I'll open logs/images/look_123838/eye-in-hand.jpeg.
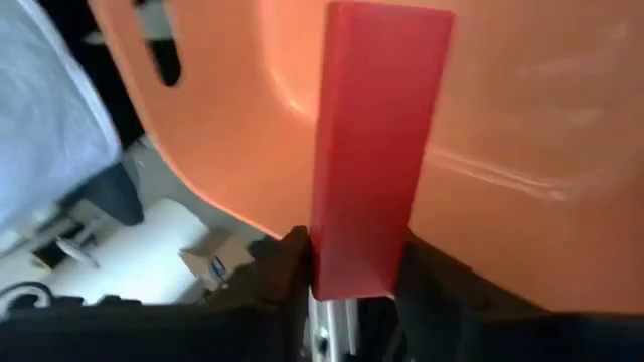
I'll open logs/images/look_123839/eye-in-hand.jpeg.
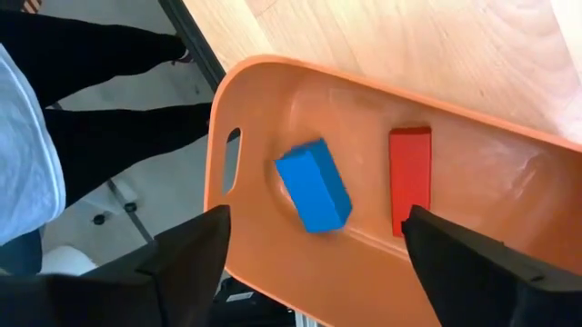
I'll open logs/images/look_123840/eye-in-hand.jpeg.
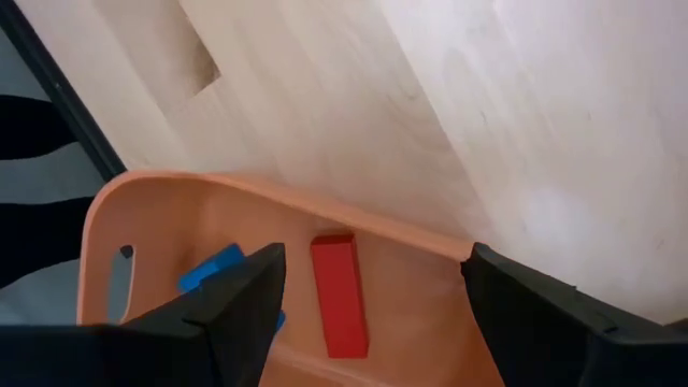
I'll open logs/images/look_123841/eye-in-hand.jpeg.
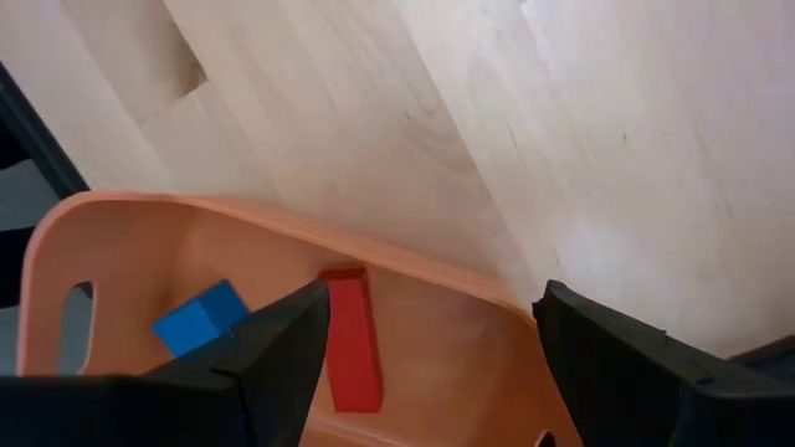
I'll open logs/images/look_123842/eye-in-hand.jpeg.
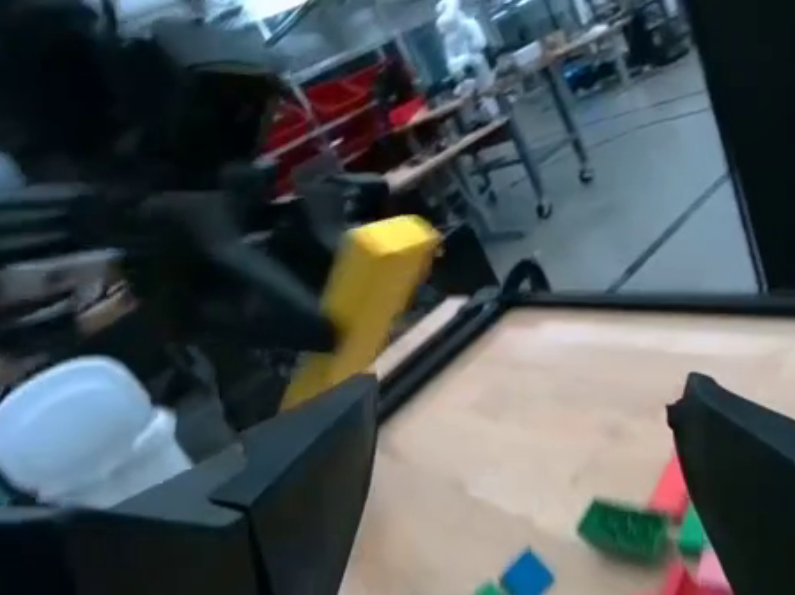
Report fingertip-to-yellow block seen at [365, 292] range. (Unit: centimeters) 9.8
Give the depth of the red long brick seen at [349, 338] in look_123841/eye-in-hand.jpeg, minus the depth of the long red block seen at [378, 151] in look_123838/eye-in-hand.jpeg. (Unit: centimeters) 12.6
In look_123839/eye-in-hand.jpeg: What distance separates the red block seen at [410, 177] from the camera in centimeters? 18.8
